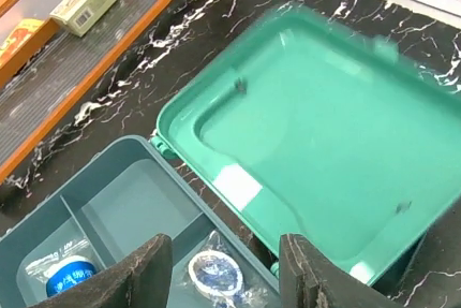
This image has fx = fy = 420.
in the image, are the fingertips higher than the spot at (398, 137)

No

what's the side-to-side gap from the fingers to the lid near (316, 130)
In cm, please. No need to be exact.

right 6

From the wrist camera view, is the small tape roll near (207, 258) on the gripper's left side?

Yes

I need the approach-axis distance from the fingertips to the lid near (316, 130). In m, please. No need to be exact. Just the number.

0.16

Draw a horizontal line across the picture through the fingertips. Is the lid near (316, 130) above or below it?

Above

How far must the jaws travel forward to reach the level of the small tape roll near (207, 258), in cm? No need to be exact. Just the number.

6

